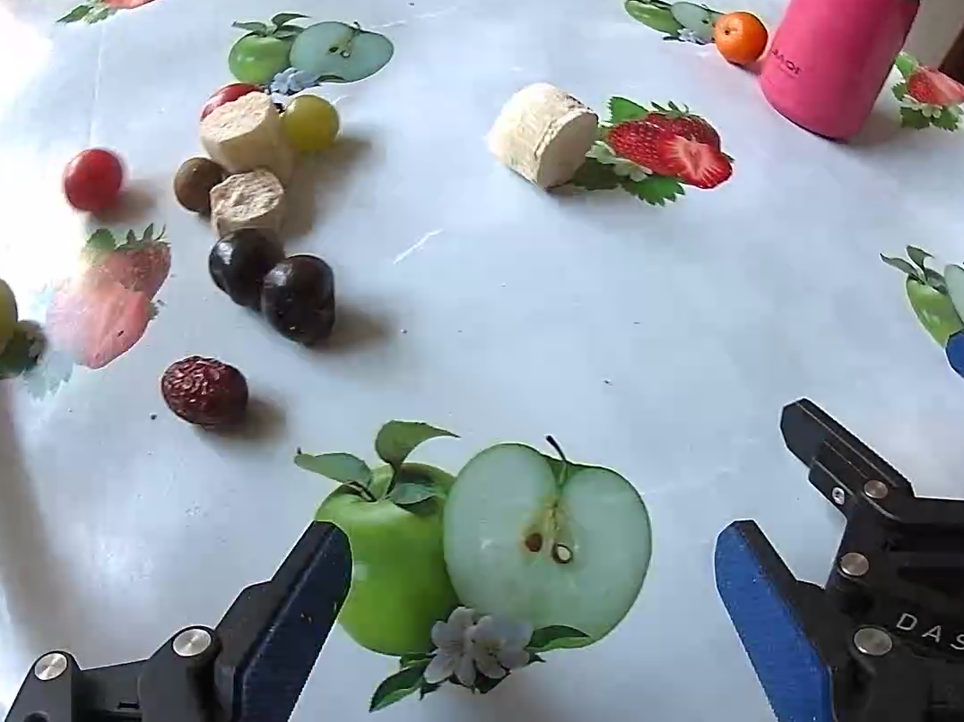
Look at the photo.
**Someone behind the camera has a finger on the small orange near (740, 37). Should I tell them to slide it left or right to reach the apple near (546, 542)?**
left

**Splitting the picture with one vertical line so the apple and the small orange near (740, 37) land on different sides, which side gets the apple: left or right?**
left

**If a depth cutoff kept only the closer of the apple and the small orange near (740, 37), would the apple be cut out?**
no

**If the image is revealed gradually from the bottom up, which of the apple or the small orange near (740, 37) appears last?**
the small orange

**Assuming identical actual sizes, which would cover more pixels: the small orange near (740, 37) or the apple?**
the apple

